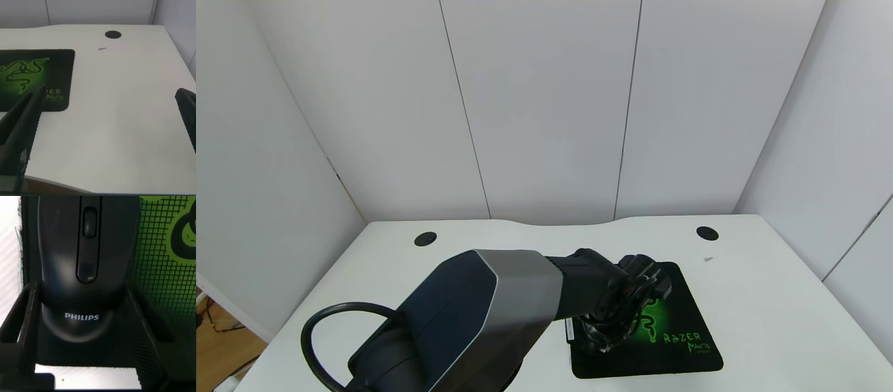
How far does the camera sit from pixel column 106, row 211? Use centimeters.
In camera coordinates, pixel column 106, row 211 has a depth of 9.2cm.
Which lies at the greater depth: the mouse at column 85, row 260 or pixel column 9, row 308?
Between the mouse at column 85, row 260 and pixel column 9, row 308, the more distant from the lens is pixel column 9, row 308.
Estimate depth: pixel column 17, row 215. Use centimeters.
Pixel column 17, row 215 appears at a camera distance of 11.4cm.
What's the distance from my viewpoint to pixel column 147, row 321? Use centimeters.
Pixel column 147, row 321 appears at a camera distance of 9.2cm.
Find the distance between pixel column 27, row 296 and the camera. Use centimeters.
From where the picture was taken, pixel column 27, row 296 is about 10.5cm away.
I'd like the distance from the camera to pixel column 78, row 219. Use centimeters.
Pixel column 78, row 219 is at a depth of 8.9cm.
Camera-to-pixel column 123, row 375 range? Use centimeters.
From the lens, pixel column 123, row 375 is about 17.4cm away.
